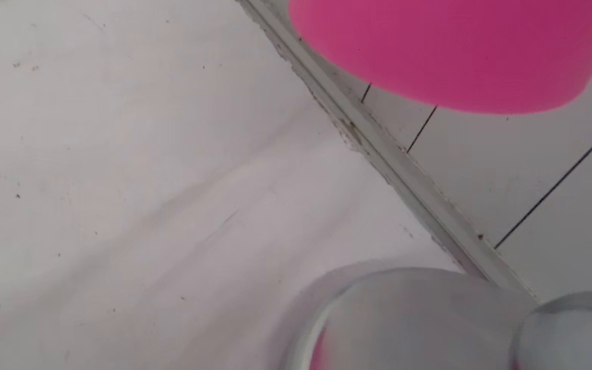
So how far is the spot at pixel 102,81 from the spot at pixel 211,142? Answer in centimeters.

~10.4 centimeters

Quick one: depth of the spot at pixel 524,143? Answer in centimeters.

~41.3 centimeters

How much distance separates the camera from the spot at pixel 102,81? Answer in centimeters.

~39.5 centimeters

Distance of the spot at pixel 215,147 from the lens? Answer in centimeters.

~39.1 centimeters

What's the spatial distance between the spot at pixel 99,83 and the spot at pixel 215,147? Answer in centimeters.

~11.0 centimeters

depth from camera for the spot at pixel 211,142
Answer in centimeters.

~39.2 centimeters

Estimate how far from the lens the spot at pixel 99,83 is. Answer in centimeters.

~39.2 centimeters

